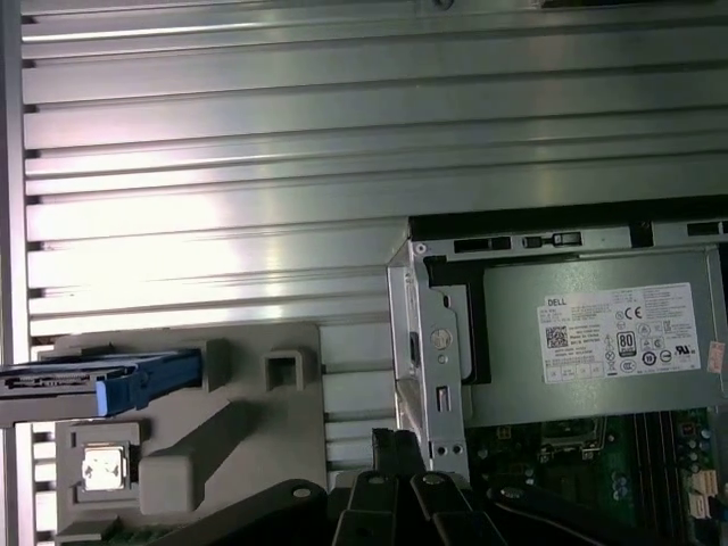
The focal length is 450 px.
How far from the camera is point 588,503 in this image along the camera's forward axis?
1.148 feet

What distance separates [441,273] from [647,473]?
0.924 ft

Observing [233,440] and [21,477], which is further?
[21,477]

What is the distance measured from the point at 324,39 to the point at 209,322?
0.864 ft

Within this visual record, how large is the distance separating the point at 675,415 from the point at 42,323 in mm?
521

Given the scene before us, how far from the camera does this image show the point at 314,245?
379mm

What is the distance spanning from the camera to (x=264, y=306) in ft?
1.233

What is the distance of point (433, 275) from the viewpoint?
8.13 inches

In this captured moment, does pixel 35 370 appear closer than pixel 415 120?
Yes

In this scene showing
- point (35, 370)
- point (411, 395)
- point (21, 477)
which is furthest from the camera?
point (21, 477)

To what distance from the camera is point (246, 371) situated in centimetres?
36.8

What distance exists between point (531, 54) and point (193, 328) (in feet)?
1.228

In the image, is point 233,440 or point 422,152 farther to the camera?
point 422,152

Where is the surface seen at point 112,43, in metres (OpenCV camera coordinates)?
(-0.219, -0.205, 0.387)

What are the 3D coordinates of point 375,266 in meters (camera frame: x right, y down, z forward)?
(0.010, -0.010, 0.379)

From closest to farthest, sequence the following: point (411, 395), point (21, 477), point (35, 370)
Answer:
point (35, 370), point (411, 395), point (21, 477)

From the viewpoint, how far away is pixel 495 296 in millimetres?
218

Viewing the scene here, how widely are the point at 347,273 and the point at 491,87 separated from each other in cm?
20.5

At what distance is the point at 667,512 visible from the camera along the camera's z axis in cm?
34.8

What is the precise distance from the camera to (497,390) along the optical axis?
216 millimetres

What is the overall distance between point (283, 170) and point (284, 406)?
0.198 m

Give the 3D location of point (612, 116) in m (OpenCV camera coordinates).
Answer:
(0.217, -0.141, 0.388)

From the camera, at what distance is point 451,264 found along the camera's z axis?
0.684 feet
